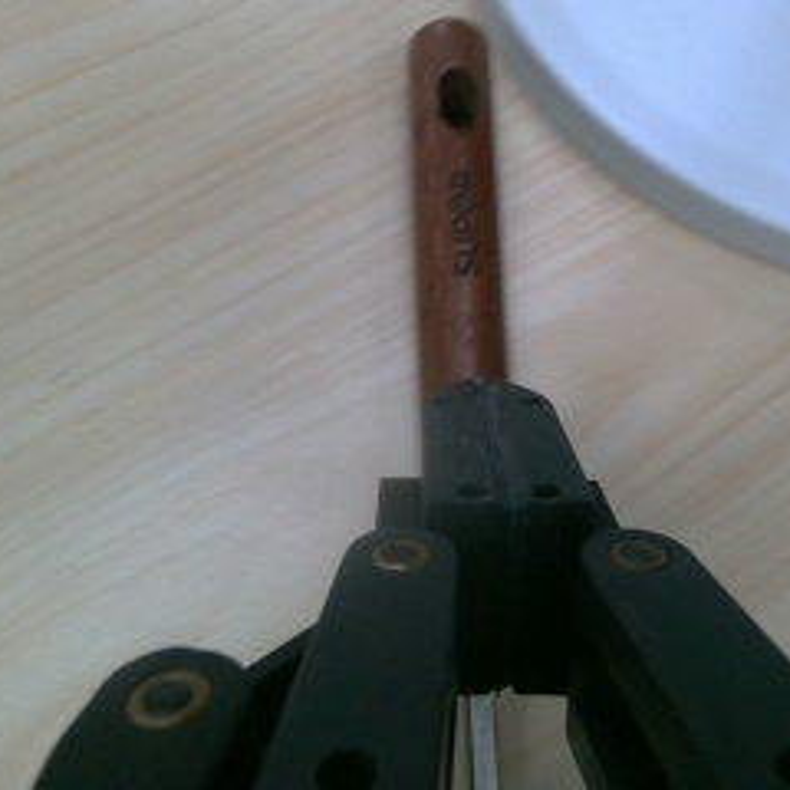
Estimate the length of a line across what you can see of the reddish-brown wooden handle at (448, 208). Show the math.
Real span ≈ 1.7 cm
Edge pixels: (414, 210), (496, 206)
Span in pixels = √((496 - 414)² + (210 - 206)²) = 82 px
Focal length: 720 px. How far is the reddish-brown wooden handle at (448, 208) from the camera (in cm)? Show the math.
Depth = focal length × real span / span in pixels = 720 × 1.7 / 82 = 14.9 cm
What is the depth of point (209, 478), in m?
0.143
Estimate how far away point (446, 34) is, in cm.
15.3
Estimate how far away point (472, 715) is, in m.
0.112
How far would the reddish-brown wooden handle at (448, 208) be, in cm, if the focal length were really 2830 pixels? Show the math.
Depth = focal length × real span / span in pixels = 2830 × 1.7 / 82 = 58.7 cm
